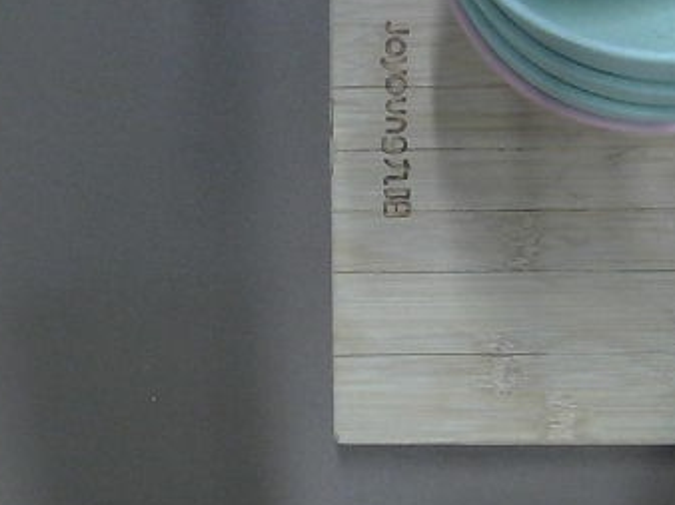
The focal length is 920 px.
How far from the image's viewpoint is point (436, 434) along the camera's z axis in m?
0.339

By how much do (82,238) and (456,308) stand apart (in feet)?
0.479

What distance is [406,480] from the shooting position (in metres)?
0.349

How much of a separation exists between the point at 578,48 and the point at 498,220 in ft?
0.371

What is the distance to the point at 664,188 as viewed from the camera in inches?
13.29

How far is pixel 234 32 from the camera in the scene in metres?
0.359

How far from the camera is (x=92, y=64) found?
1.189 ft

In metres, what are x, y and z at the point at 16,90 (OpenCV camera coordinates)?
(-0.123, -0.062, 0.364)

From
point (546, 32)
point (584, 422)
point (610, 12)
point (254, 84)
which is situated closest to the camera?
point (546, 32)

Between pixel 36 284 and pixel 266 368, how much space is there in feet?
0.312

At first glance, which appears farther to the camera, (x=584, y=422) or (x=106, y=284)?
(x=106, y=284)

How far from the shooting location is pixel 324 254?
354 mm

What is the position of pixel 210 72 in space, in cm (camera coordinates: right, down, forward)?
(-4.8, -6.8, 35.9)

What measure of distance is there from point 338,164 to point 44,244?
11.8cm

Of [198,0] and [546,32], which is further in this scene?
[198,0]

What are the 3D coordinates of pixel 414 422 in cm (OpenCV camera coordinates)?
(2.9, 6.3, 34.0)

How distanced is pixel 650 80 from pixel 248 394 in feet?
0.621

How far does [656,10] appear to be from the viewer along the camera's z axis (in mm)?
281

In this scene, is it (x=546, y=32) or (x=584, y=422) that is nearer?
(x=546, y=32)

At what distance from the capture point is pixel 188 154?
35.9 centimetres

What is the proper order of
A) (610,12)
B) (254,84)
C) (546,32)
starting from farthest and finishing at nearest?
1. (254,84)
2. (610,12)
3. (546,32)

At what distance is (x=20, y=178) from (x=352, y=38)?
0.452 ft

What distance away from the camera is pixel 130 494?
0.356 metres
